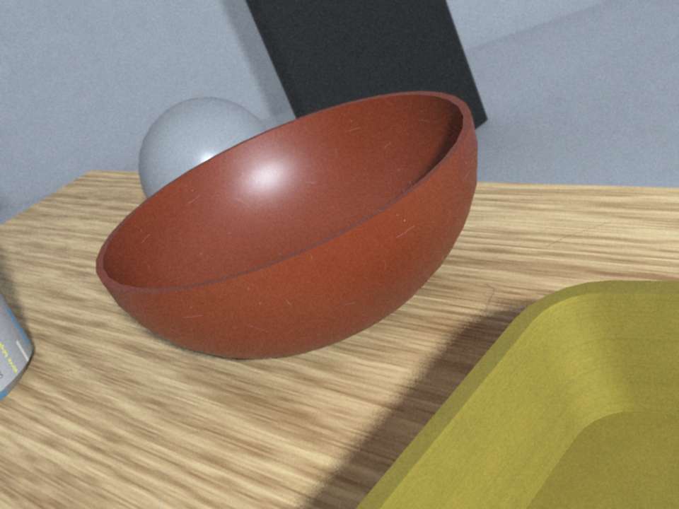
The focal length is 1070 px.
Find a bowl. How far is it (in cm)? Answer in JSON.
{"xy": [294, 211], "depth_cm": 45.5}
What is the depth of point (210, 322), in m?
0.339
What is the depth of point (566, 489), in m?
0.260
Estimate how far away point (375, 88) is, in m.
2.217
